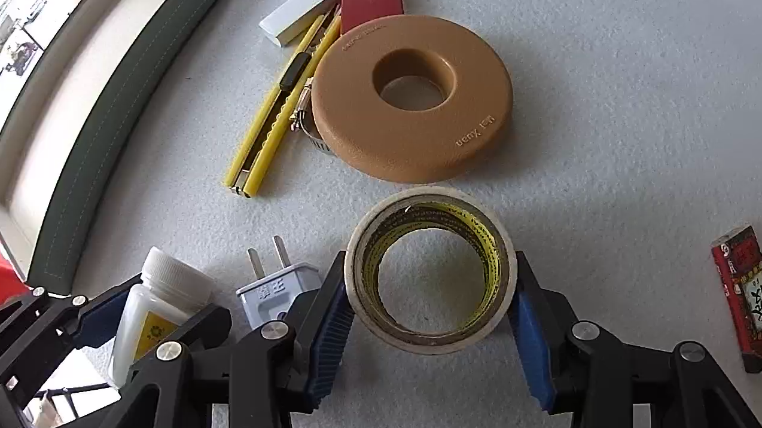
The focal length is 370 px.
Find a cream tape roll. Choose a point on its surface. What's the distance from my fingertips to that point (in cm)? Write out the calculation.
Where the fingertips would meet: at (434, 267), depth: about 12.9 cm
Cream tape roll: at (427, 340), depth: about 8.9 cm
Forward = object depth - fingertip depth = 8.9 - 12.9 = -4.0 cm
Right of the fingertips: about -0.2 cm
Down from the fingertips: about 0.9 cm
Straight-line distance = sqrt(forward^2 + right^2 + down^2) = sqrt((-4.0)^2 + (-0.2)^2 + 0.9^2) = 4.1 cm
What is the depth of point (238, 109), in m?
0.177
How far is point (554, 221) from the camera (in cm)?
14.1
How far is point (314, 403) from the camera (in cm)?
6.5
